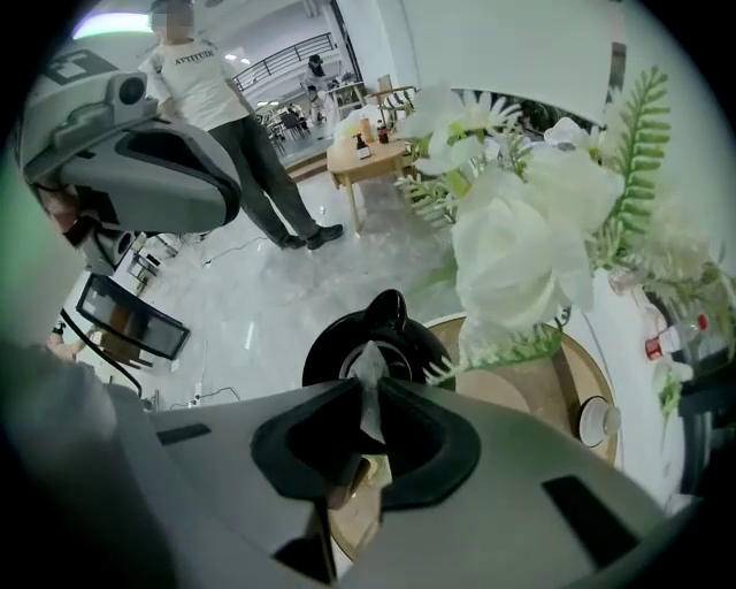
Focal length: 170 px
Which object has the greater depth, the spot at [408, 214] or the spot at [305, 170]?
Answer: the spot at [305, 170]
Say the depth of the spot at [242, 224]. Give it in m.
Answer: 1.87 m
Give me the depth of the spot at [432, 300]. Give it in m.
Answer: 0.84 m
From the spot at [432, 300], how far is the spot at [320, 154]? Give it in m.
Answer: 2.71 m
